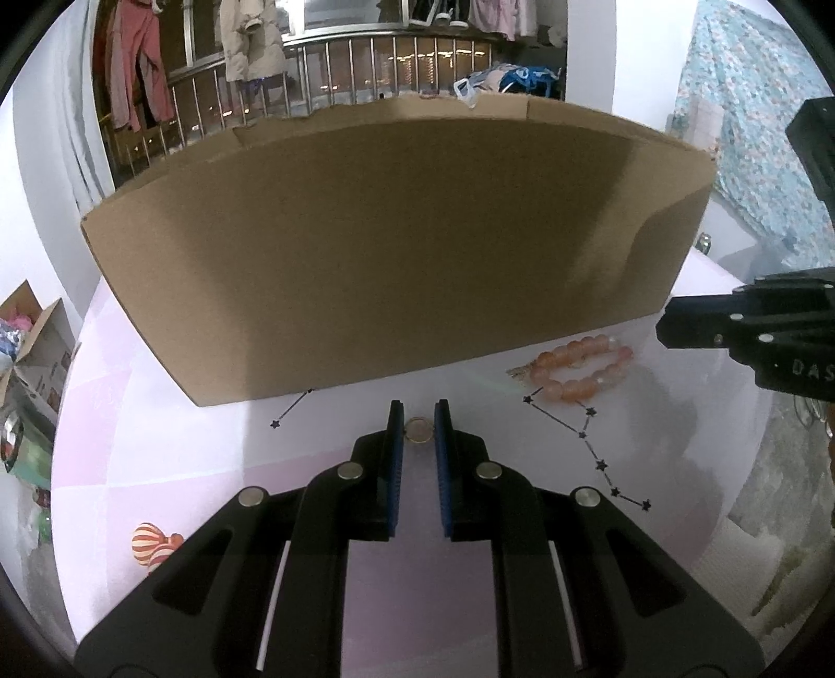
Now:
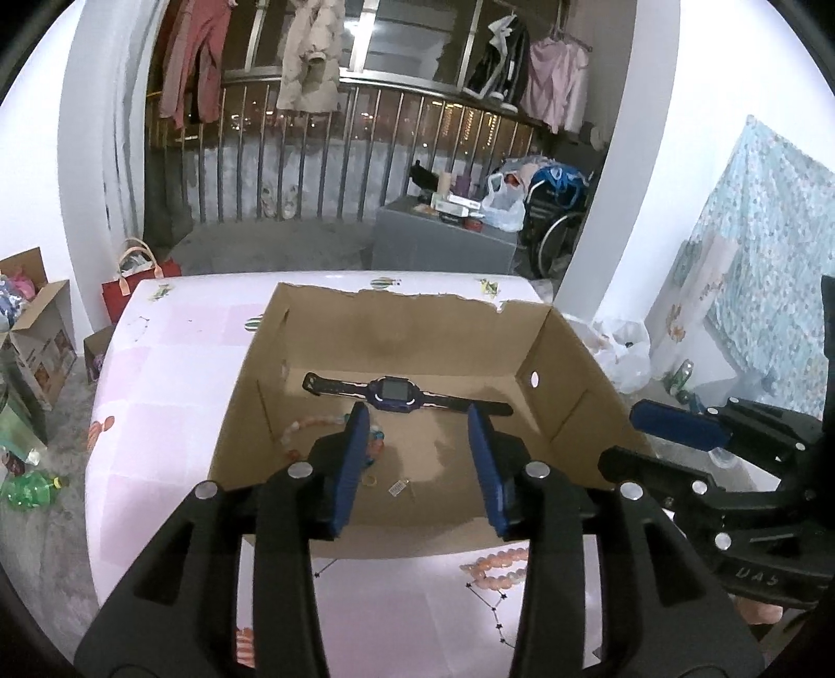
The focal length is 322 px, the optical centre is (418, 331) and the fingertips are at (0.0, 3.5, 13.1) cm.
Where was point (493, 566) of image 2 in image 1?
[560, 364]
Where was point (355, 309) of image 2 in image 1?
[316, 141]
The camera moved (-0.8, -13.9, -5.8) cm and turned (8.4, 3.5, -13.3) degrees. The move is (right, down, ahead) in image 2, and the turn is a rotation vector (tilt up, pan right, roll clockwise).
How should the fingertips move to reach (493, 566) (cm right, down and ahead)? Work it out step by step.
Same point in image 1: (560, 364)
Lens distortion: too large to triangulate
Depth ≈ 20.7 cm
Right of the camera ≈ 6.2 cm
Down from the camera ≈ 19.3 cm
Offset = (right, down, depth) − fingertips = (6.2, 19.3, 20.7) − (0.0, 3.5, 13.1) = (6.2, 15.8, 7.6) cm
Between the fingers? no
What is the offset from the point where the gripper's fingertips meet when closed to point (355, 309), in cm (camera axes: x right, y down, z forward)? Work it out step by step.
Same point in image 1: (316, 141)
Lens distortion: too large to triangulate
Depth ≈ 31.3 cm
Right of the camera ≈ -6.2 cm
Down from the camera ≈ -2.3 cm
Offset = (right, down, depth) − fingertips = (-6.2, -2.3, 31.3) − (0.0, 3.5, 13.1) = (-6.2, -5.8, 18.2) cm
Between the fingers? no
